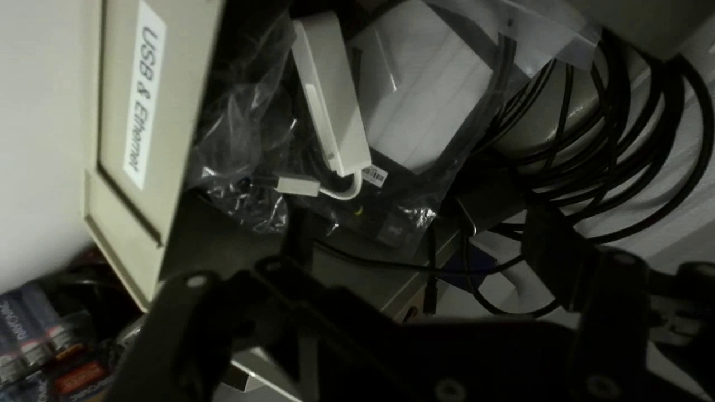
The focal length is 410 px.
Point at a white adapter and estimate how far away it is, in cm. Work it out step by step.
Location: (319, 46)
Opposite edges: (307, 102), (355, 90)
Apparent size = √((355 − 307)² + (102 − 90)²) = 49 px
True size ≈ 2.3 cm
Depth = focal length × true size ÷ apparent size = 410 × 2.3 ÷ 49 = 19.2 cm
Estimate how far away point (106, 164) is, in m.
0.163
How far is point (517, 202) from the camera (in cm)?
27.9
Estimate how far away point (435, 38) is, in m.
0.209
